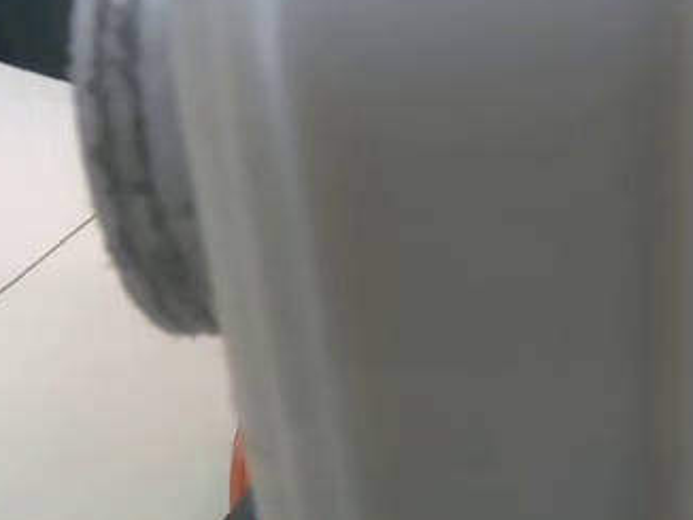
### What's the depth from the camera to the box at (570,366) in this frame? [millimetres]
Somewhere near 56 millimetres.

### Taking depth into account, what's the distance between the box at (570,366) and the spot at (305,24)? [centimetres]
The distance is about 2.8 centimetres.

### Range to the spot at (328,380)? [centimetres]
Roughly 5.8 centimetres from the viewpoint.

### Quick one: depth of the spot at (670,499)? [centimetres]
That's 5.7 centimetres.

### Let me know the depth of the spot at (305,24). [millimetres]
About 54 millimetres.

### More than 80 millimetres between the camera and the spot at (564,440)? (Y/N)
N

